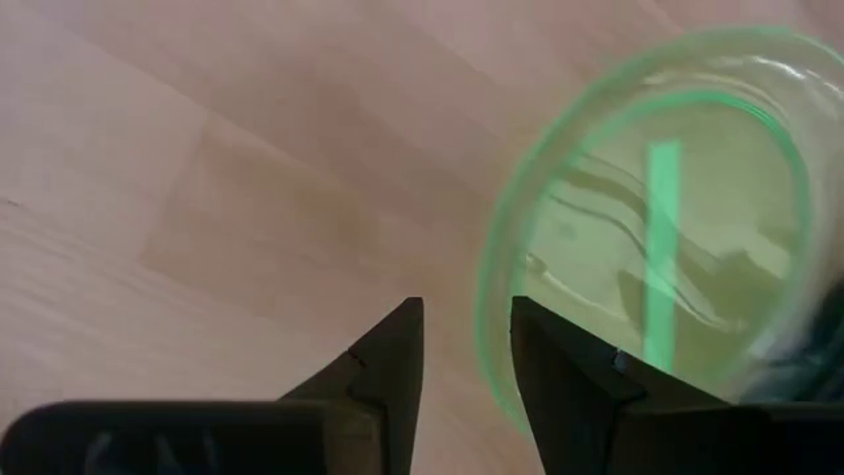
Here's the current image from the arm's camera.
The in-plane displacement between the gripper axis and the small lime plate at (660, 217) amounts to 7 cm to the right and 1 cm up.
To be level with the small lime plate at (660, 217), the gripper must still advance 5 cm.
